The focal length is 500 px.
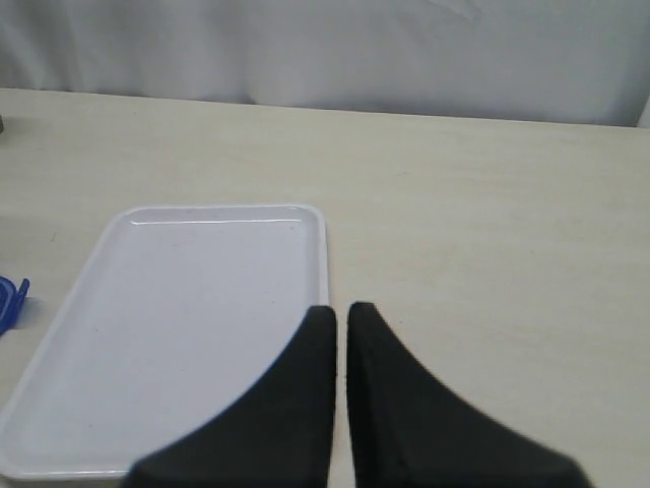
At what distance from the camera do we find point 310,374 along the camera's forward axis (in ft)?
0.270

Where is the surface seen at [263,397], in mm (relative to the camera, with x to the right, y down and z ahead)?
(-9, 26, 75)

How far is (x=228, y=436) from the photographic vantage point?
62 millimetres

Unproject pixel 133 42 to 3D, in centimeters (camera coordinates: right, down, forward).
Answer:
(-27.4, -26.1, 72.7)

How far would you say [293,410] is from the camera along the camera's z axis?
0.070 metres

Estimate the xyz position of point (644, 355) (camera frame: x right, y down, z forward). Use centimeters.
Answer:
(22.3, 9.2, 35.1)

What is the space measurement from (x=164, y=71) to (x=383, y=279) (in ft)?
1.684

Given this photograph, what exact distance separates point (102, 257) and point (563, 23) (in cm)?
59.2

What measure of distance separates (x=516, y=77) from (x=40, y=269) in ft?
1.976

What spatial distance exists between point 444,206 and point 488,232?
5.5 cm

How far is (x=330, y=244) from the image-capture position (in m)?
0.456

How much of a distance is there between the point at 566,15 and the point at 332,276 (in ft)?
1.514

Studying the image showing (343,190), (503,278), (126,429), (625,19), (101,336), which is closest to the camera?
(126,429)

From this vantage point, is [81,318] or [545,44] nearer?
[81,318]

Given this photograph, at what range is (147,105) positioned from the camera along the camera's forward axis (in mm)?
741

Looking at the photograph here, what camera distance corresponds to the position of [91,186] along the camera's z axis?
0.544 metres

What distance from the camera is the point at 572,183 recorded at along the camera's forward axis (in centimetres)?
54.5

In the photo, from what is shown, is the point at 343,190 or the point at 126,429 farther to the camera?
the point at 343,190

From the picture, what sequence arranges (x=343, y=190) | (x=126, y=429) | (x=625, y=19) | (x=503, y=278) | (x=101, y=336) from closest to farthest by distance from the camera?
1. (x=126, y=429)
2. (x=101, y=336)
3. (x=503, y=278)
4. (x=343, y=190)
5. (x=625, y=19)

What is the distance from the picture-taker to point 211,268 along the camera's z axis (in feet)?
1.409

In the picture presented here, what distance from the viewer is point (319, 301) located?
38.3 centimetres

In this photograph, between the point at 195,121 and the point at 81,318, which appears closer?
the point at 81,318

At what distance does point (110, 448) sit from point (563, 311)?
1.076 ft
